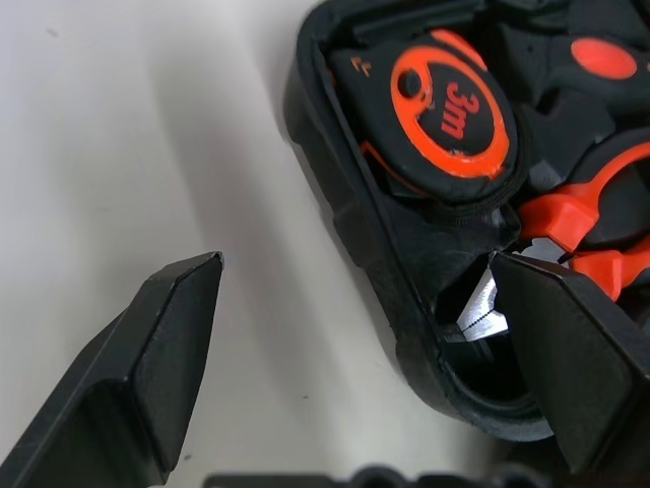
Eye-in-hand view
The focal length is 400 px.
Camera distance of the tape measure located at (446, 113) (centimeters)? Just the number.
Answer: 12.4
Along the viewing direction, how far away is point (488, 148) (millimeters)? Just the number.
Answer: 127
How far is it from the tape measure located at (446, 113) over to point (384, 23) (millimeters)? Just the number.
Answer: 38
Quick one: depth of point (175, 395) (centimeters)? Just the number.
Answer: 7.1
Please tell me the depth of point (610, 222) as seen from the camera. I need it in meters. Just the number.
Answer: 0.145
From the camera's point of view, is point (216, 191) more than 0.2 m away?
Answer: nope
